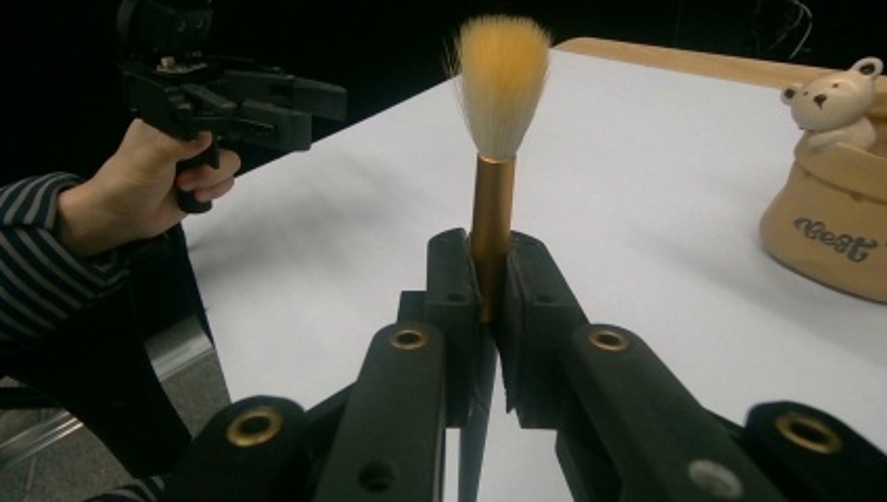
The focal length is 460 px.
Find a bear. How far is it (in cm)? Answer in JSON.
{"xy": [831, 101], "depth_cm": 19.4}
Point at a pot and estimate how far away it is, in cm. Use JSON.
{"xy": [829, 214], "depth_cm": 21.3}
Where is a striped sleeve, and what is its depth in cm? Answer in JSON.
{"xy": [40, 268], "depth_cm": 30.8}
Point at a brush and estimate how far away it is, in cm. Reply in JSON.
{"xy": [494, 157], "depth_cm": 8.6}
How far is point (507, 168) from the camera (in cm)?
8.7
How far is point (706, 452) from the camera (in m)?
0.047
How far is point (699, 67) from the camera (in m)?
0.504
